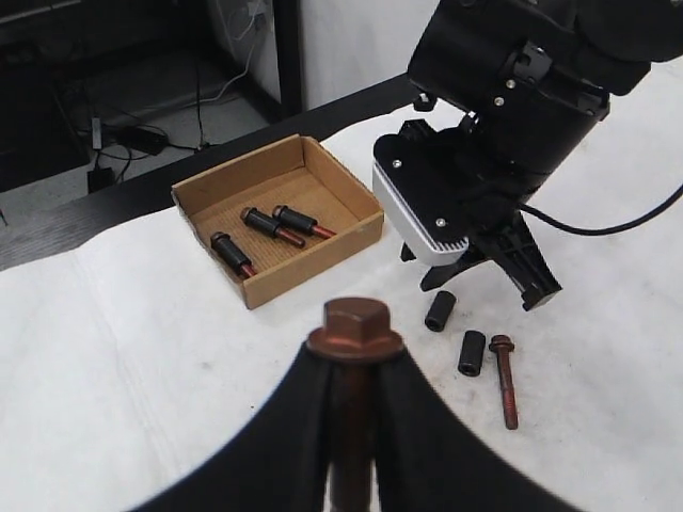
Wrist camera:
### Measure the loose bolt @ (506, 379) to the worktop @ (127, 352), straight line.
0.308 meters

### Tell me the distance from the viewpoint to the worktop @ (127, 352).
0.441 meters

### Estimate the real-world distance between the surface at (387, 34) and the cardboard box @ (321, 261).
0.835 meters

